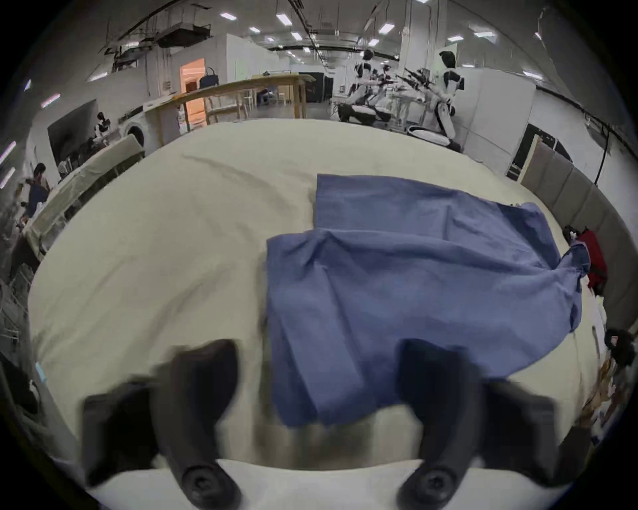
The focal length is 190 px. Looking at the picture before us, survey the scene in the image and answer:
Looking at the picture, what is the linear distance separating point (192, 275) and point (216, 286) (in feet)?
0.10

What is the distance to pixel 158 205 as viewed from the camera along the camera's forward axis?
0.23 metres

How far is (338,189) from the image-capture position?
0.24 metres

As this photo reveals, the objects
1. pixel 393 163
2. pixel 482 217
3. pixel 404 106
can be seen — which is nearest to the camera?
pixel 482 217

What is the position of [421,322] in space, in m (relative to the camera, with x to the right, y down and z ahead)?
(0.090, 0.059, 0.145)

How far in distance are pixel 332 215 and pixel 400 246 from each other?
0.275ft

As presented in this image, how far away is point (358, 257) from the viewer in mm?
179

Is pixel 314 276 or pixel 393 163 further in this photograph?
pixel 393 163

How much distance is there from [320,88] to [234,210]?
8103 millimetres

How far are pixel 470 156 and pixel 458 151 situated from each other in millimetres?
786

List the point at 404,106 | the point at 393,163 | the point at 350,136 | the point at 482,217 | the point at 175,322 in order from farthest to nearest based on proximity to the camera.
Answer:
the point at 404,106 > the point at 350,136 > the point at 393,163 > the point at 482,217 > the point at 175,322

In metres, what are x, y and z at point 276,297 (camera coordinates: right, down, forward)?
(-0.032, 0.032, 0.140)

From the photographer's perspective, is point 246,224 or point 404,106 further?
point 404,106

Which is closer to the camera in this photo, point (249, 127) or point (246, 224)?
point (246, 224)

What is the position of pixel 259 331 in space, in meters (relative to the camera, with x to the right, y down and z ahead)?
(-0.043, 0.054, 0.124)

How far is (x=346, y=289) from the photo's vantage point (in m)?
0.16

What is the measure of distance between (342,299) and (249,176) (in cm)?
25.4

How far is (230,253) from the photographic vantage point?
172 millimetres

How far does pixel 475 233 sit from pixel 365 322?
233 millimetres

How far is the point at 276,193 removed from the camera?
248 millimetres

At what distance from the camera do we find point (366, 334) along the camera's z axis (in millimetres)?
132

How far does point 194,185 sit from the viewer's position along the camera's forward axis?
26.8 cm

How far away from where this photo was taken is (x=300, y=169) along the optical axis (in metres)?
0.31
